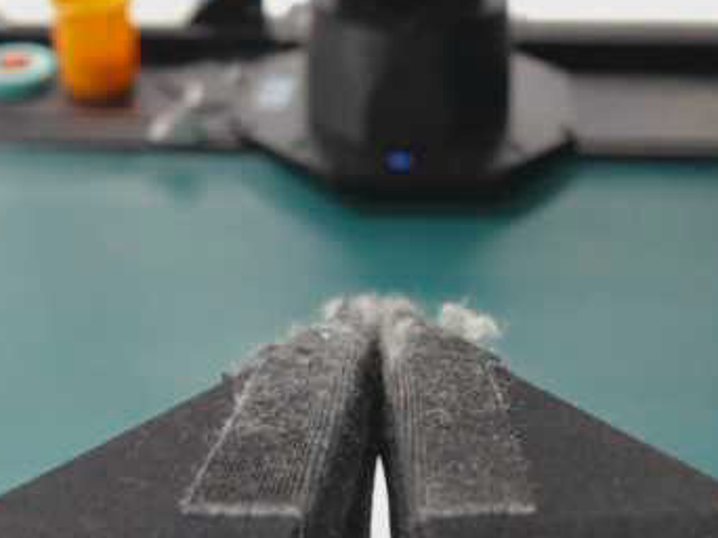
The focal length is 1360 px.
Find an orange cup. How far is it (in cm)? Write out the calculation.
Location: (95, 32)
Edge pixels: (56, 45), (137, 38)
Size in pixels = √((137 - 56)² + (45 - 38)²) = 81 px
Actual size ≈ 5.8 cm
Depth = focal length · actual size / size in pixels = 1360 · 5.8 / 81 = 97.4 cm
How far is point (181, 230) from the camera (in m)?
0.803
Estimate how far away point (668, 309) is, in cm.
72.2
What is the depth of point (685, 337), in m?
0.699
